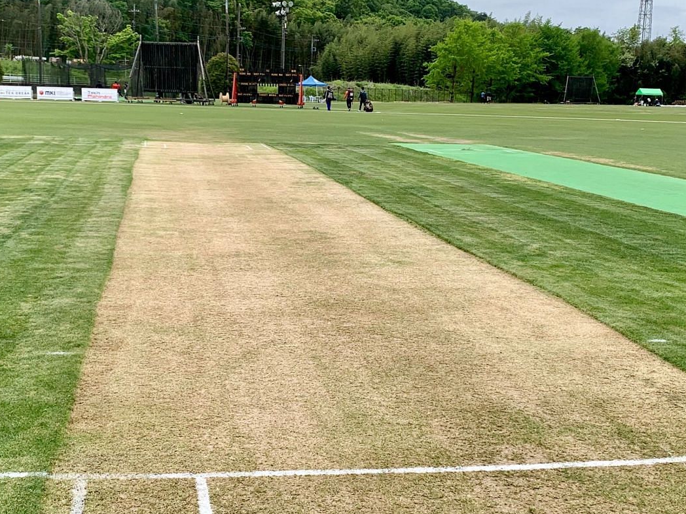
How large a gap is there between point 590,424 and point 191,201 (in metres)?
11.5

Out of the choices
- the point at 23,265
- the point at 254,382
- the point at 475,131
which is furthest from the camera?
the point at 475,131

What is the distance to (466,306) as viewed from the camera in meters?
9.79

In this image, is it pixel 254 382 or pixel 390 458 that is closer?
pixel 390 458

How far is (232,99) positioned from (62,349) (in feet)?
220

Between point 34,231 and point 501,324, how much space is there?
7700 mm

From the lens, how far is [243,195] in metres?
17.8

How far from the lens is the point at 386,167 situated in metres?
23.5

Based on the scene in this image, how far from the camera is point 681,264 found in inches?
479

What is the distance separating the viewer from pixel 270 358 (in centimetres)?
783

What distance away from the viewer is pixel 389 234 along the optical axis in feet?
46.1

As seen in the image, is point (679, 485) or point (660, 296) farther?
point (660, 296)

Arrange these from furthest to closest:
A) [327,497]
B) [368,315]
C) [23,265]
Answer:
[23,265] → [368,315] → [327,497]

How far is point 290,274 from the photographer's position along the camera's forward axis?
1108 cm

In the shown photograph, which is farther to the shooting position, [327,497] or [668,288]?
[668,288]

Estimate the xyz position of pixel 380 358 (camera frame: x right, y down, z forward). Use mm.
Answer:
(345, 934, 7928)

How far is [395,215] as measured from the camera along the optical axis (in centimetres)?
1590

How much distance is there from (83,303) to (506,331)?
4.54 meters

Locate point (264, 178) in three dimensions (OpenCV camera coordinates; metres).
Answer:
(-1.86, -1.84, 20.58)

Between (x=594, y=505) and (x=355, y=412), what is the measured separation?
79.0 inches

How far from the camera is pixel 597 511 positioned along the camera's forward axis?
17.1 feet

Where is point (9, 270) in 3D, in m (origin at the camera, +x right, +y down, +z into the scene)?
(-4.14, 0.17, 10.68)

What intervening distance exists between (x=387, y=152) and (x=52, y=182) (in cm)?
1254
